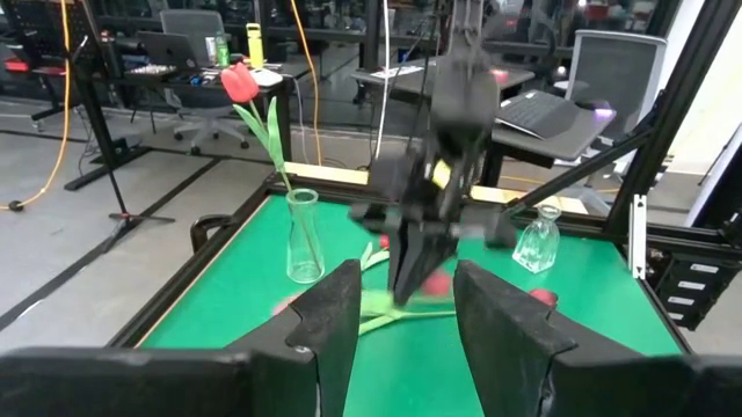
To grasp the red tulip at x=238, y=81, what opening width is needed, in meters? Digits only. 0.036
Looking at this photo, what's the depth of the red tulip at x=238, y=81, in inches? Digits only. 18.3
